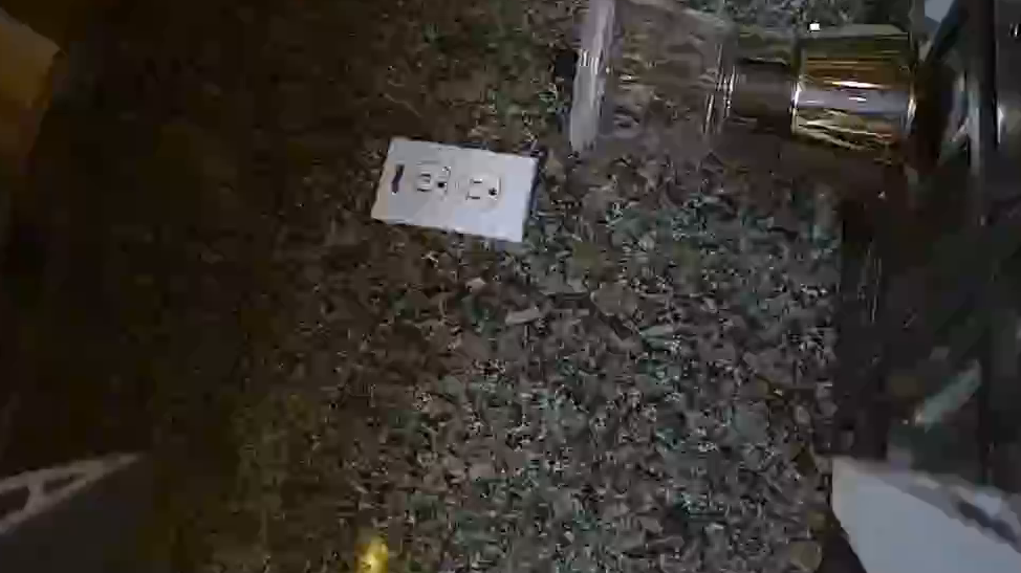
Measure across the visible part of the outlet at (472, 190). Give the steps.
Physical span ≈ 11.3 cm
Endpoints: (379, 174), (528, 201)
Apparent span = sqrt((528 - 379)^2 + (201 - 174)^2) = 151 px
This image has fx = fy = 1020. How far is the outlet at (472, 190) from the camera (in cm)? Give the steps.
Depth = focal length * physical span / apparent span = 1020 * 11.3 / 151 = 76.3 cm
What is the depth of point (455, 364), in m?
0.697
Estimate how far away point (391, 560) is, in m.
0.644
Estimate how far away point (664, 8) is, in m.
0.557
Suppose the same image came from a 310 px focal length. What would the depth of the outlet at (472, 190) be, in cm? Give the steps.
Depth = focal length * physical span / apparent span = 310 * 11.3 / 151 = 23.2 cm
